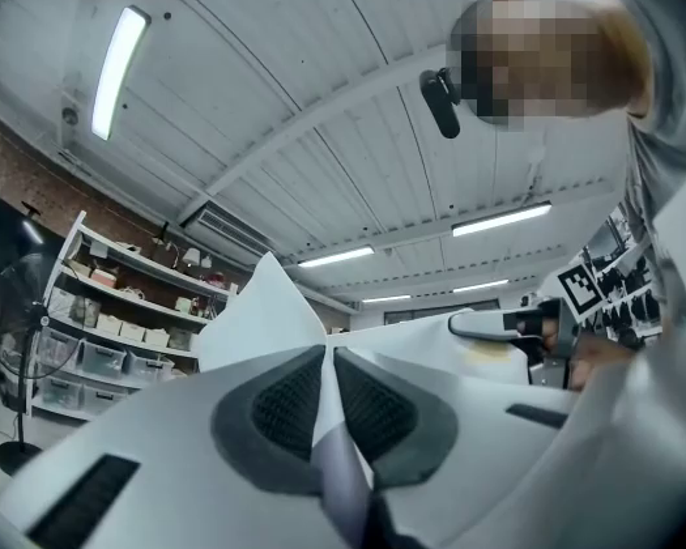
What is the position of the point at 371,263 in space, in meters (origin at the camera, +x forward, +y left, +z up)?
(3.777, -0.555, 0.210)

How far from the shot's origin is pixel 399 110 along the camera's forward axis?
3.905 feet

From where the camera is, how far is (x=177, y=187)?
1.824 metres

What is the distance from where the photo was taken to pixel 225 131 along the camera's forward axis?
4.197 feet

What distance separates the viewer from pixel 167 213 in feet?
7.010

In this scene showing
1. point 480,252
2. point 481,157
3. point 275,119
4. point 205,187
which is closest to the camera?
point 275,119

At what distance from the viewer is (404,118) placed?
1.247m

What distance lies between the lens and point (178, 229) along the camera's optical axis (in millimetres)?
2244

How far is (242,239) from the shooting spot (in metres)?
2.583

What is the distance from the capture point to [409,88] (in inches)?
40.10

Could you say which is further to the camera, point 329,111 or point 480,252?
point 480,252

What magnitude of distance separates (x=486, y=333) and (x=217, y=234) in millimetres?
2923

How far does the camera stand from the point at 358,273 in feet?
14.161

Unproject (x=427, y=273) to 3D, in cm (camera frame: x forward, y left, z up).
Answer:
(419.1, -186.3, -0.5)

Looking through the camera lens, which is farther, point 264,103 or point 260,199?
point 260,199

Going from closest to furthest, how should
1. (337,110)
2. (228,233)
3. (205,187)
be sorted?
(337,110), (205,187), (228,233)

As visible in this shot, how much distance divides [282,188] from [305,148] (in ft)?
1.981

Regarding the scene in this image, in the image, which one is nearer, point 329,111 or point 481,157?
point 329,111

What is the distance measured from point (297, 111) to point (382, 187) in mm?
1147

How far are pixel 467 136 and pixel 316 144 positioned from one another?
4.379ft

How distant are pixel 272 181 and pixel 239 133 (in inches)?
24.21

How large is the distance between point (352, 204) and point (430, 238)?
3.755ft

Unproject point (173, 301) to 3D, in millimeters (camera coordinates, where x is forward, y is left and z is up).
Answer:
(2138, 2291, -420)
